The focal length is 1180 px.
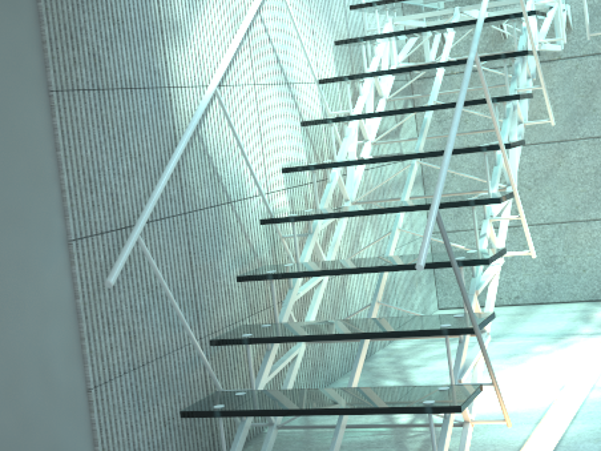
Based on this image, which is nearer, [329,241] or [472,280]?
[472,280]

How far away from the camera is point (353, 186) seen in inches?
179

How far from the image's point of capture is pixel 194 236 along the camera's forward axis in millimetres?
3794

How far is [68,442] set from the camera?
310cm

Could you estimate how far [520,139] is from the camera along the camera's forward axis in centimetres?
447

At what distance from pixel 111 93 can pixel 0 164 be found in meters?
0.56

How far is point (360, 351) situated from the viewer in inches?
142

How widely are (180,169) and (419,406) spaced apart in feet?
3.72

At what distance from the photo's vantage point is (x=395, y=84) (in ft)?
19.3

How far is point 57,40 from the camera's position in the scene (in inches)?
124

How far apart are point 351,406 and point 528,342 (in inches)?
81.4

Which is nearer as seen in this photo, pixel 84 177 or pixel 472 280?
pixel 84 177

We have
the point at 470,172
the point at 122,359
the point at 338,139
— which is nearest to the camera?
the point at 122,359

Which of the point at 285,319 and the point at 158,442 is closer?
the point at 158,442

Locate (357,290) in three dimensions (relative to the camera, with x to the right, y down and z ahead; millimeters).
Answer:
(244, 280, 5124)

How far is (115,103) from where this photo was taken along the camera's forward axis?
11.2ft

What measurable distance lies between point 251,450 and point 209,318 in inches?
18.2

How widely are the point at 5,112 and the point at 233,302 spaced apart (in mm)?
1307

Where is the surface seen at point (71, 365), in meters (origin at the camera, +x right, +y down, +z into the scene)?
(-0.61, 0.37, 3.13)

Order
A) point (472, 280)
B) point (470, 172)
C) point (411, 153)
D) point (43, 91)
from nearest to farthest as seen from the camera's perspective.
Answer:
point (43, 91)
point (472, 280)
point (411, 153)
point (470, 172)

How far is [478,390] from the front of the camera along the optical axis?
3.25 meters

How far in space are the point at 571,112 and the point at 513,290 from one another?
950mm

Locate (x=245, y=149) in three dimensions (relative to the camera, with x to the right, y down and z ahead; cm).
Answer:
(-20, -27, 420)
